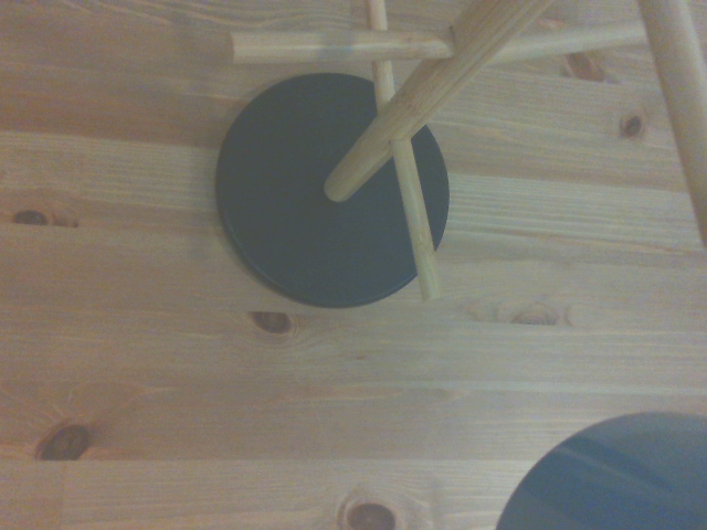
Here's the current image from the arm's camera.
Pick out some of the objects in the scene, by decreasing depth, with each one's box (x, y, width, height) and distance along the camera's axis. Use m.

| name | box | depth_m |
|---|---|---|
| dark round plate | [215, 74, 235, 233] | 0.429 |
| wooden mug tree | [217, 0, 490, 307] | 0.418 |

